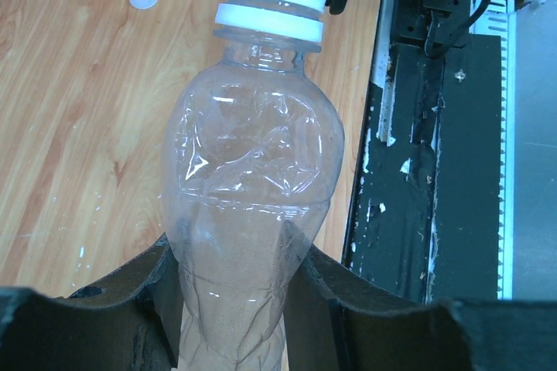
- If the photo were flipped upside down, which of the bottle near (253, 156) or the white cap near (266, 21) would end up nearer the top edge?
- the bottle
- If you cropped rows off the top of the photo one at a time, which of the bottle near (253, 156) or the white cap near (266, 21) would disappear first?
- the white cap
